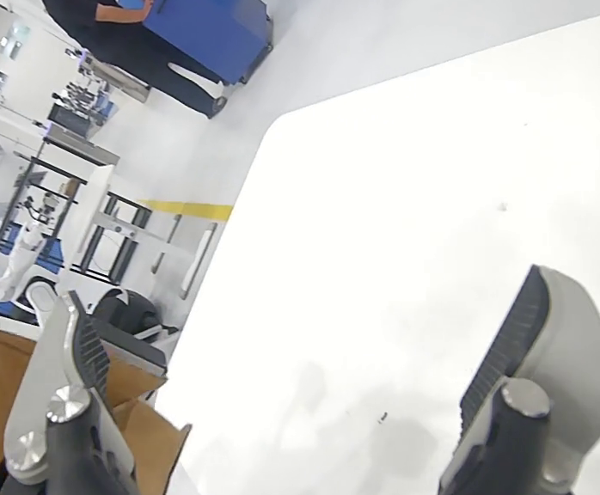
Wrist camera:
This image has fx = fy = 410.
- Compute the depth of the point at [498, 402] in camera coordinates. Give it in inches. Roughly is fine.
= 3
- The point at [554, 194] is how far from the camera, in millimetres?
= 343
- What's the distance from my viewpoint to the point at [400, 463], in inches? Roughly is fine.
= 13
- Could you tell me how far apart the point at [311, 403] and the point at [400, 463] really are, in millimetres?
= 117
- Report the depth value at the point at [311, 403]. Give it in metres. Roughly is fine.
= 0.42
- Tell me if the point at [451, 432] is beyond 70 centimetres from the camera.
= no
